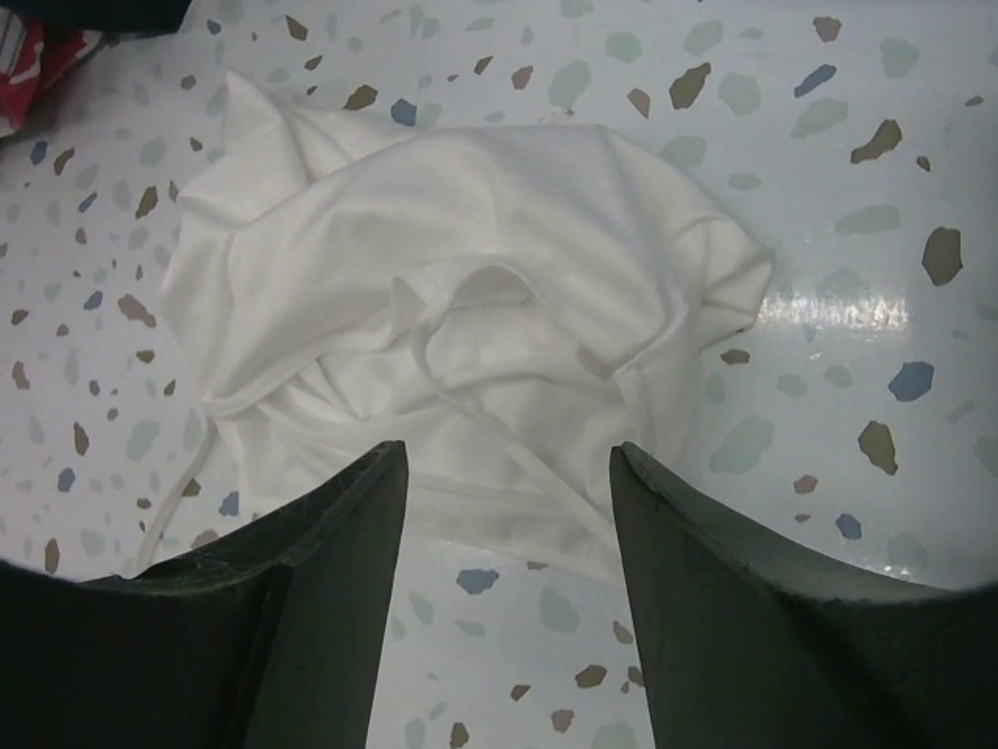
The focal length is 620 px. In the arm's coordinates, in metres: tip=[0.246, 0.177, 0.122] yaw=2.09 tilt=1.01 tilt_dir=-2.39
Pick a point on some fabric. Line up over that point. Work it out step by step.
Fabric: pixel (493, 297)
Going straight down, the gripper lands at: (599, 451)
Gap right in the picture ≈ -0.035 m
Gap up in the picture ≈ 0.060 m
Picture right, in the arm's axes = (cos(yaw), sin(yaw)) = (cos(2.09), sin(2.09)) = (-0.496, 0.868)
Picture up, in the arm's axes = (-sin(yaw), cos(yaw)) = (-0.868, -0.496)
Move = gap right × picture right + gap up × picture up = -0.035 × (-0.496, 0.868) + 0.060 × (-0.868, -0.496) = (-0.035, -0.060) m
Target = tip + move = (0.246, 0.177) + (-0.035, -0.060) = (0.211, 0.117) m
Distance to move = √((-0.035)² + (-0.060)²) = 0.069 m
Already lined up (within 0.02 m)? 0.069 ≥ 0.02, so no
